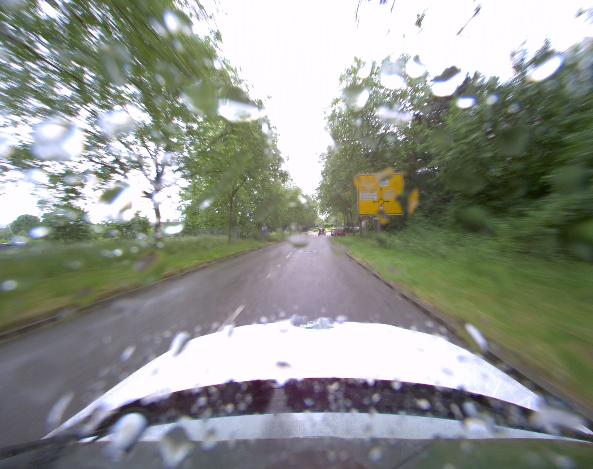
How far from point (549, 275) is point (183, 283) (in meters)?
9.55

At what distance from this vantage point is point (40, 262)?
27.8ft

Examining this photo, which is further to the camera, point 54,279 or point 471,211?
point 471,211

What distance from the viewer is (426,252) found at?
10282mm

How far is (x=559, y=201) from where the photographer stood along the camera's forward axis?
20.1ft

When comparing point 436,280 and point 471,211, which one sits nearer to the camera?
point 436,280

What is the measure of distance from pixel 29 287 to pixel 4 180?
10751 millimetres

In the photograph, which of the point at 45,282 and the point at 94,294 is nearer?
the point at 94,294

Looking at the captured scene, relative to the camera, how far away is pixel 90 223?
160 ft

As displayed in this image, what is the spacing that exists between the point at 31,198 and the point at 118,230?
2907 cm

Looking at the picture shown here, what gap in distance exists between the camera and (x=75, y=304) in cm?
545

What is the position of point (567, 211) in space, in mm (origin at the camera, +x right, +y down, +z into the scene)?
(7048, -586, 5968)

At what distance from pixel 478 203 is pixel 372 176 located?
5.70m

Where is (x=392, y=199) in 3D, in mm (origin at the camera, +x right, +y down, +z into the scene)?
(5923, -2093, 14678)

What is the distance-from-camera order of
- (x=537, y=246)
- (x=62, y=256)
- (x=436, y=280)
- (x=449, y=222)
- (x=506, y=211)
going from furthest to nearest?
1. (x=449, y=222)
2. (x=506, y=211)
3. (x=62, y=256)
4. (x=537, y=246)
5. (x=436, y=280)

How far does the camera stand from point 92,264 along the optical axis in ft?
31.8

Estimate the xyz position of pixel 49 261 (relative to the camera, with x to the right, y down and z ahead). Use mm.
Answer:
(-8322, 898, 8890)

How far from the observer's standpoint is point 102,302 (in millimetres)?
5962

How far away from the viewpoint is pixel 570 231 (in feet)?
19.5

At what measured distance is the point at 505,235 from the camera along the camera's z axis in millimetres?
7400

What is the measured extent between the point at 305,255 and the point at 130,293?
30.4 ft

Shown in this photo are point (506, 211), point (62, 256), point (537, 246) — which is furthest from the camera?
point (506, 211)

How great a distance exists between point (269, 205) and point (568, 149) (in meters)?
31.0
